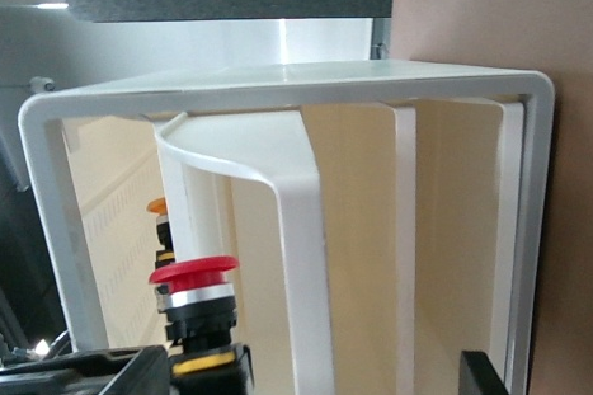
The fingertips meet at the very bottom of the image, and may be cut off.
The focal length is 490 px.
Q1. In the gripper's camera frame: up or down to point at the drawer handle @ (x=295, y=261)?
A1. up

